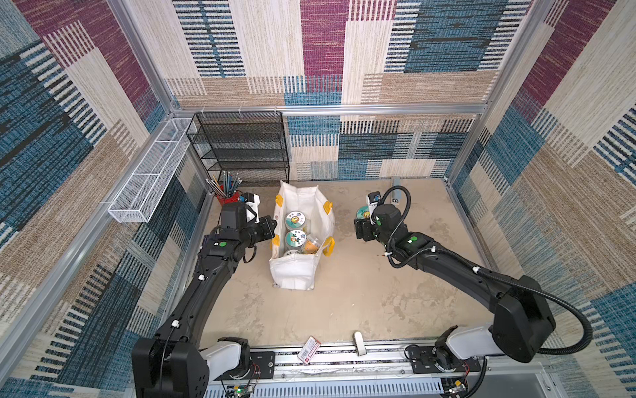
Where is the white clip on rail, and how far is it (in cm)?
(359, 342), 76.1 cm
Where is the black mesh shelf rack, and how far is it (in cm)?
(225, 141), 109.0 cm
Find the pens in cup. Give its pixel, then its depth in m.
(230, 186), 1.066 m
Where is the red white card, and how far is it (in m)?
(308, 350), 0.768 m
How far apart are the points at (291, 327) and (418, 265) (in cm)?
47.2
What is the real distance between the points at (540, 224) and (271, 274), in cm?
84.1
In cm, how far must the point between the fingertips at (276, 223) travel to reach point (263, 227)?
10.3
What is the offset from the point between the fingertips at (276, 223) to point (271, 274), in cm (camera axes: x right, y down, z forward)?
-1.5, 16.5, -1.3
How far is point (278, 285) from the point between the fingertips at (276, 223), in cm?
23.4
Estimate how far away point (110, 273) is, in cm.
67.5
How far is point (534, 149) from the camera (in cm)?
77.5
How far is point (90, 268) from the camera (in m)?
0.619
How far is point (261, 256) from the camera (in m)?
0.728
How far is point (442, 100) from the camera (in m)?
0.958
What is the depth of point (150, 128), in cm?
85.0
